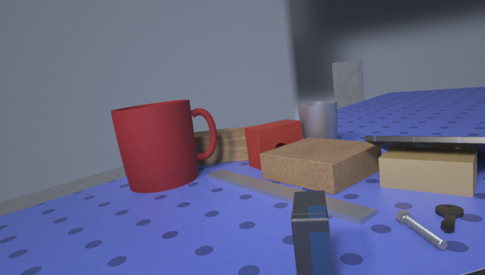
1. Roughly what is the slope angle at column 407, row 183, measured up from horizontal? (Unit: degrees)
90 degrees
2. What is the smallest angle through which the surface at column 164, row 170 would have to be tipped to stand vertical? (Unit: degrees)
4 degrees
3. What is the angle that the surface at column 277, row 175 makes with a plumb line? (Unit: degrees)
0 degrees
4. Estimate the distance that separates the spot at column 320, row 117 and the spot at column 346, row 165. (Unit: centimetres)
12 centimeters
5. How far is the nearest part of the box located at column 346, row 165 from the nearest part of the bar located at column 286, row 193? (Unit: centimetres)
1 centimeter
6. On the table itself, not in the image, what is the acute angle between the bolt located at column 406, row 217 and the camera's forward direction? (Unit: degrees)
4 degrees
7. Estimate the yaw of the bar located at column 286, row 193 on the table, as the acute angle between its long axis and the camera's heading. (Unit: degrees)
36 degrees
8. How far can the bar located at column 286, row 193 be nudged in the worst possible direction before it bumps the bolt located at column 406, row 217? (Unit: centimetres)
2 centimeters
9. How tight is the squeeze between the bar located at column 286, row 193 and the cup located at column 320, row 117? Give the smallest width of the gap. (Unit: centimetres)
11 centimeters
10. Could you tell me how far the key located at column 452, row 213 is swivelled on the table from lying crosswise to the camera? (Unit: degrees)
65 degrees
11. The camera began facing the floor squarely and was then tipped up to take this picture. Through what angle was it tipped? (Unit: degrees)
80 degrees
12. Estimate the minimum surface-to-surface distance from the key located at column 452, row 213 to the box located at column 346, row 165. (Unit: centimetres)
8 centimeters
